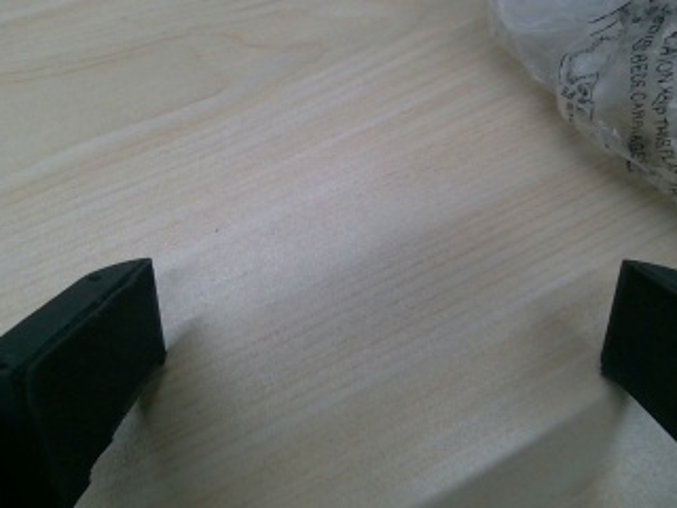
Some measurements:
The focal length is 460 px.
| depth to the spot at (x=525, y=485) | 3.4 inches |
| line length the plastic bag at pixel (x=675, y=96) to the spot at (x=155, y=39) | 5.5 inches |
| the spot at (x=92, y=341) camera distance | 2.6 inches |
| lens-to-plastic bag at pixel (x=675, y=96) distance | 3.5 inches |
